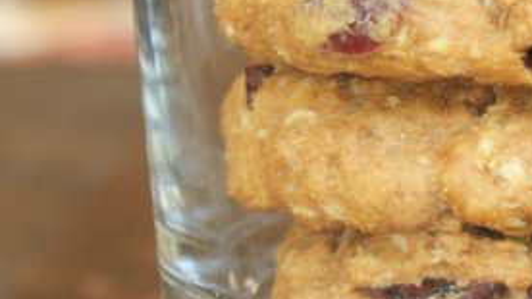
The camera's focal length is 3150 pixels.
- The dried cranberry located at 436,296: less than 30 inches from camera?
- Yes
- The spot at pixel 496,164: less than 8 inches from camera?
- No
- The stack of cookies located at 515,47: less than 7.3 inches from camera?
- No
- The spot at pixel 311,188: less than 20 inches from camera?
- Yes
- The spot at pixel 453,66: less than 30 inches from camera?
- Yes
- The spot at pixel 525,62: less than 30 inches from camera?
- Yes
